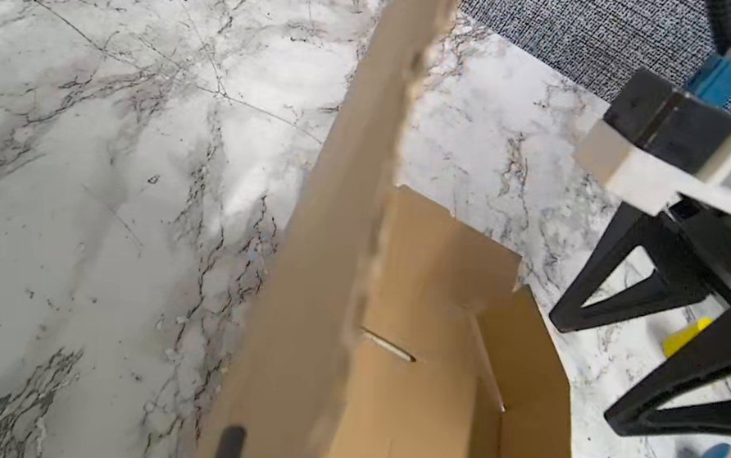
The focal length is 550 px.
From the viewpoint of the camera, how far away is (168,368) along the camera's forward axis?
10.86 inches

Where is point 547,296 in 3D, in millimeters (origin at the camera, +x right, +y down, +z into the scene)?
(122, 40, 440)

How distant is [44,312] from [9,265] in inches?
1.24

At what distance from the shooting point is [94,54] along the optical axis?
36.2 centimetres

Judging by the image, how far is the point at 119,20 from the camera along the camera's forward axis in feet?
1.286

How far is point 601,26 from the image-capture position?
2.287ft

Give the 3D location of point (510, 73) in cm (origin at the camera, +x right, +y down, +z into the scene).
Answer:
(14.7, -15.8, 61.3)

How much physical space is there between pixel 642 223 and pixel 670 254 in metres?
0.025

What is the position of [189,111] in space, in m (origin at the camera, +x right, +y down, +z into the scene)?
(-0.127, -0.079, 0.375)

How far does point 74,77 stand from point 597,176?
1.036ft

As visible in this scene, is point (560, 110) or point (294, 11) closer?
point (294, 11)

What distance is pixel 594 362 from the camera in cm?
42.2

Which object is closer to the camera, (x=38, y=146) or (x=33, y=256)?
(x=33, y=256)

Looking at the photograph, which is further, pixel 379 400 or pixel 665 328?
pixel 665 328

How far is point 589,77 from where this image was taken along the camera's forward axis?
731 mm

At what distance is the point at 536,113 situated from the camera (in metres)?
0.587

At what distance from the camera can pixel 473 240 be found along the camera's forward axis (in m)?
0.392

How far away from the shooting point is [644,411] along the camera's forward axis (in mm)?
291

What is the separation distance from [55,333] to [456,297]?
0.809ft

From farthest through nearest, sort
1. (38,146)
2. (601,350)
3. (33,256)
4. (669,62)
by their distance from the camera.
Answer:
(669,62), (601,350), (38,146), (33,256)

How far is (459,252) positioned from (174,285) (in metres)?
0.188

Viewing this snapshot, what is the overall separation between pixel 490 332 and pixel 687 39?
19.15 inches

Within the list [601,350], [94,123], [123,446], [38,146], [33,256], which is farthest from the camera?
[601,350]
